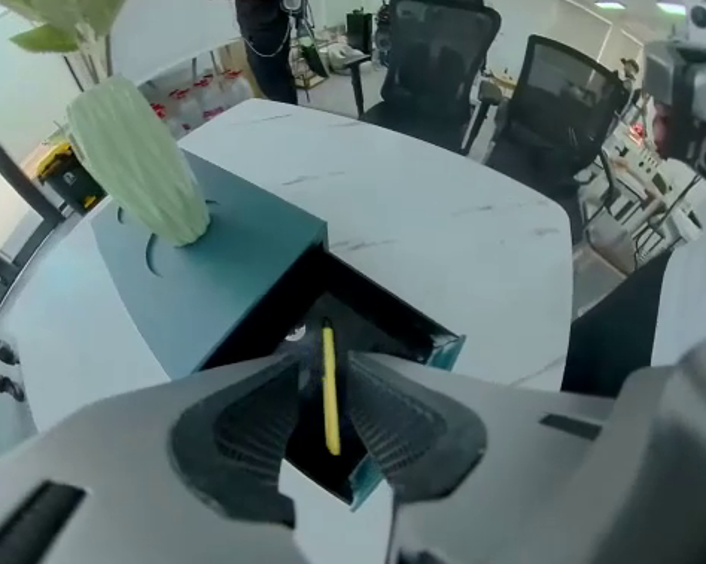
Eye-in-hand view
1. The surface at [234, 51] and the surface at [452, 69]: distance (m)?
1.933 metres or so.
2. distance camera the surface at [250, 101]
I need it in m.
About 0.391 metres.
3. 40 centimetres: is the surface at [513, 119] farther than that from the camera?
Yes.
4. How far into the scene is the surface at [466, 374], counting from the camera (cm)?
That's 18.9 centimetres.
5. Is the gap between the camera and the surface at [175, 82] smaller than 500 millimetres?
No.
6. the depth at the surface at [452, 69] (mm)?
718 millimetres or so.
